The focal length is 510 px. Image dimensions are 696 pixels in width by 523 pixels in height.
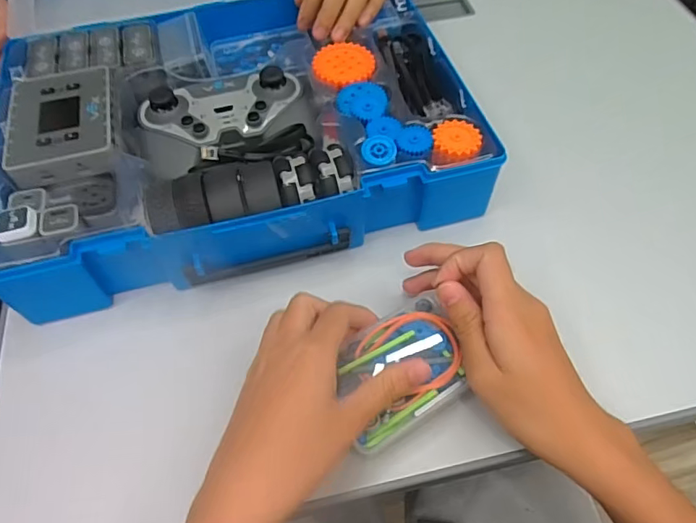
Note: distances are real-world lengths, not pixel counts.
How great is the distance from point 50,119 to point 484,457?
0.396 m

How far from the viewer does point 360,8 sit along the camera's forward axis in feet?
1.438

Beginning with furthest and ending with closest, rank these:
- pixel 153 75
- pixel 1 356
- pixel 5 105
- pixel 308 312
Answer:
pixel 153 75 → pixel 5 105 → pixel 1 356 → pixel 308 312

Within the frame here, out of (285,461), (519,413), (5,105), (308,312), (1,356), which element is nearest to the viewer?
(285,461)

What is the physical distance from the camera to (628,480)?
273mm

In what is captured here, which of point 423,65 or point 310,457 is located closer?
point 310,457

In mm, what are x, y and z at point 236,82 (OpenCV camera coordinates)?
(-96, -153, 436)

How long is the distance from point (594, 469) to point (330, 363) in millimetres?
152

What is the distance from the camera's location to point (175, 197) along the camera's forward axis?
0.342 m

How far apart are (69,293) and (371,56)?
296mm

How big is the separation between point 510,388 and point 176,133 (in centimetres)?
30.9

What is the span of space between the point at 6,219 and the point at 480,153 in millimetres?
324

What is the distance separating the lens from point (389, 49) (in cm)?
42.6

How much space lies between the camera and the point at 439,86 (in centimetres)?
41.5

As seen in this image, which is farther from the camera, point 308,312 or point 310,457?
point 308,312

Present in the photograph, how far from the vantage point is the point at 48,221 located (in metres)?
0.339

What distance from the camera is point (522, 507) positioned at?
0.431m

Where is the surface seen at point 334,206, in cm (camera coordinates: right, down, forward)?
(-0.9, -3.8, 35.2)

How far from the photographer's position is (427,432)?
1.066ft

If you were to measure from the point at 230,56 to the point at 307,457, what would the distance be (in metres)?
0.395

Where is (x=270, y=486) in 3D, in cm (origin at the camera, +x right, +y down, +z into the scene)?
(-3.5, 10.2, 23.0)

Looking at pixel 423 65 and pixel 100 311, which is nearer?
pixel 100 311

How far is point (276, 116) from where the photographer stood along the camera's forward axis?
411mm
